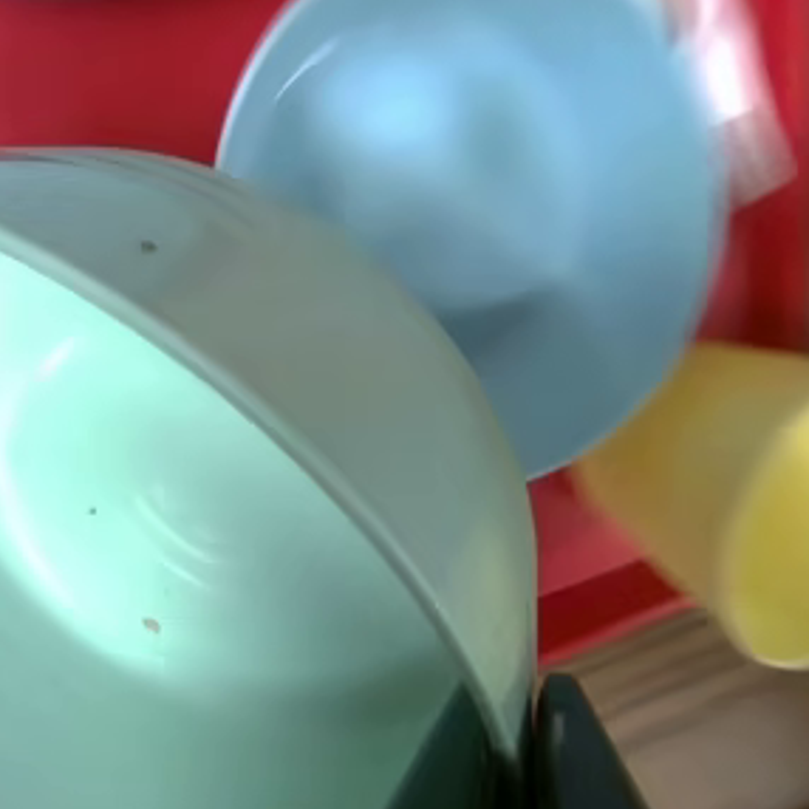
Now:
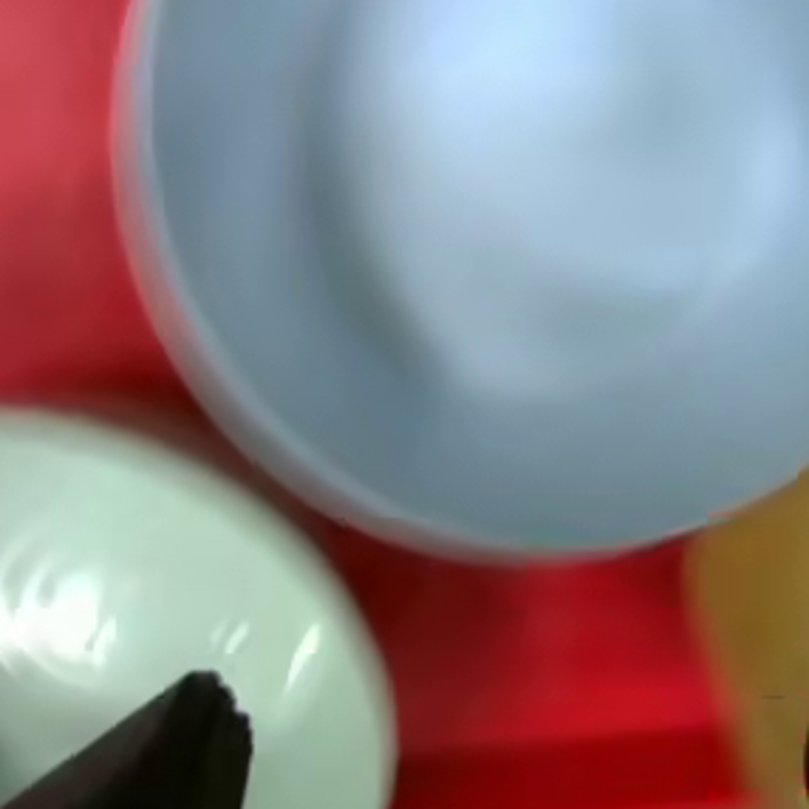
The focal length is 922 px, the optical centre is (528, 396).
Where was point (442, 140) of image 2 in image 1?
[376, 177]
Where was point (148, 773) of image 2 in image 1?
on the gripper
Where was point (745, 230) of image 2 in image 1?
[589, 216]
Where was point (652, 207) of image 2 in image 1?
[523, 208]
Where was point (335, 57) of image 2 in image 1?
[296, 124]
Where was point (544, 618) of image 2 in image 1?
hidden
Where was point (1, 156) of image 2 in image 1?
hidden
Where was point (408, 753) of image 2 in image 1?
hidden
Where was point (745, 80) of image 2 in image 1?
[574, 115]
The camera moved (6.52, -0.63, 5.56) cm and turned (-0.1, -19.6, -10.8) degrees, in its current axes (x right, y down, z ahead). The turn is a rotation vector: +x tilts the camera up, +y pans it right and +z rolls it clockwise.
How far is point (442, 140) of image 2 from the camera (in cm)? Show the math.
In image 1: (376, 177)
Lens distortion: small
With the camera's turn undone = (376, 177) rotated by (0.1, 19.6, 10.8) degrees = (737, 178)
Disparity in x = 737 - 442 = 295 px
Pixels from centre = 737 - 528 = 209 px
Depth = (focal length · move right - pixels from centre · move ahead) / disparity = (922 · 6.52 - 209 · 5.56) / 295 = (6011.44 - 1162.04) / 295 = 4849.4 / 295 = 16.4 cm
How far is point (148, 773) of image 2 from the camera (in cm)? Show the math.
In image 1: it moves with the camera, so can't triangulate
Depth by eye ≈ 7.4 cm
